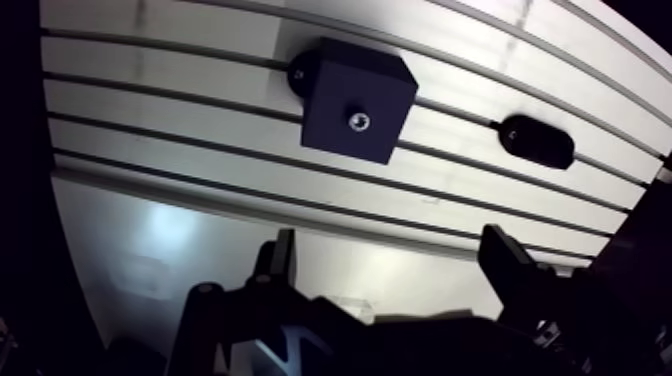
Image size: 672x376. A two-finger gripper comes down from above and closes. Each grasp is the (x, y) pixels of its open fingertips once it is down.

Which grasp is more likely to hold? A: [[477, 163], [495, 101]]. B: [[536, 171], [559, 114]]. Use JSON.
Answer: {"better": "B", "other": "misses"}

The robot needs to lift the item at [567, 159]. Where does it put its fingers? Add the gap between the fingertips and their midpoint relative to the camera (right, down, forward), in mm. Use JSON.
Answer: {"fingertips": [[514, 169], [563, 114]], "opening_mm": 84, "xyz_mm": [236, -54, 365]}

